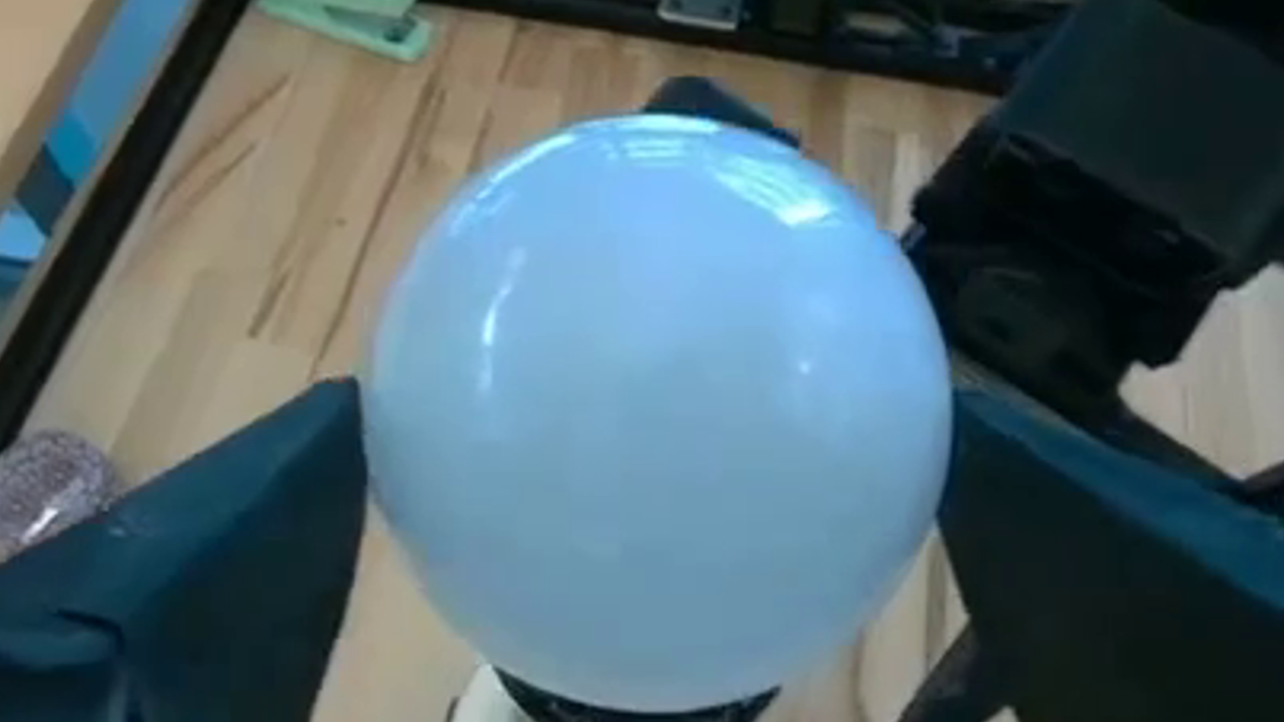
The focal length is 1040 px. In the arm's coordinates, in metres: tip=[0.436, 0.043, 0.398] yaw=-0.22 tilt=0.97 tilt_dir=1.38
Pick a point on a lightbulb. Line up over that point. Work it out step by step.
Lightbulb: at (662, 410)
Spot straight below the gripper: (622, 431)
Offset right in the picture ≈ 0.003 m
Offset up in the picture ≈ -0.008 m (measured in the arm's xy plane; from this camera angle, the point appears above the landing spot)
Picture right, in the arm's axes = (cos(yaw), sin(yaw)) = (cos(-0.22), sin(-0.22)) = (0.976, -0.218)
Picture up, in the arm's axes = (-sin(yaw), cos(yaw)) = (0.218, 0.976)
Move = offset right * picture right + offset up * picture up = 0.003 * (0.976, -0.218) + (-0.008) * (0.218, 0.976) = (0.001, -0.008) m
Goal = tip + move = (0.436, 0.043) + (0.001, -0.008) = (0.437, 0.035) m
Distance to move = sqrt(0.001^2 + (-0.008)^2) = 0.008 m
Lined up before moving (within 0.02 m)? 0.008 < 0.02, so yes
